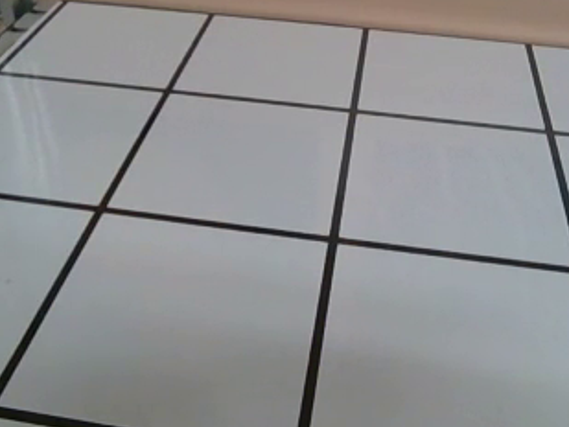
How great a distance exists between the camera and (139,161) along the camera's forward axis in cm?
34.0

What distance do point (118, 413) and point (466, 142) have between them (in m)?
0.210

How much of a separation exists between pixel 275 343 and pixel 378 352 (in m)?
0.036

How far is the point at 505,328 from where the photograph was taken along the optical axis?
0.877ft

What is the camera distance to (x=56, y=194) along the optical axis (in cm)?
31.9

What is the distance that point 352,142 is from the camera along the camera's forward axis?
1.163 feet

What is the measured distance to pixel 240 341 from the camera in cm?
26.0

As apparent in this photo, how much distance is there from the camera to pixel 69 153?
342 mm

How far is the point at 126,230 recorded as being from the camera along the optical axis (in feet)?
0.991

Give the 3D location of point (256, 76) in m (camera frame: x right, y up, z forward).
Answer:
(-0.015, 0.077, 0.402)

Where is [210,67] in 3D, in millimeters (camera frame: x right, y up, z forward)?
(-42, 84, 410)

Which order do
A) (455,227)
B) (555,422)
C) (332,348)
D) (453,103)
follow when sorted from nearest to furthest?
(555,422) < (332,348) < (455,227) < (453,103)

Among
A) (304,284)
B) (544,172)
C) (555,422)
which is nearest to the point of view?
(555,422)

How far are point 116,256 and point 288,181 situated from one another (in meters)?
0.085

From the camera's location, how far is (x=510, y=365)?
255 mm

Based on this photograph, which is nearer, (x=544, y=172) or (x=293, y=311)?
(x=293, y=311)

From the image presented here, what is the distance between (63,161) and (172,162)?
51mm

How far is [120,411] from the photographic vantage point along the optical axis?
0.237m

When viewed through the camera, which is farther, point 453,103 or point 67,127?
point 453,103

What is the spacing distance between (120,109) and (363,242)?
0.152 meters

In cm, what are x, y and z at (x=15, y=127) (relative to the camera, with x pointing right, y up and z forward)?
(-13.3, 4.3, 35.7)

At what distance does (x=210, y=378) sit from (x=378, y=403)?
56 mm

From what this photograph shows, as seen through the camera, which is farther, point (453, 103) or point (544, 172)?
point (453, 103)
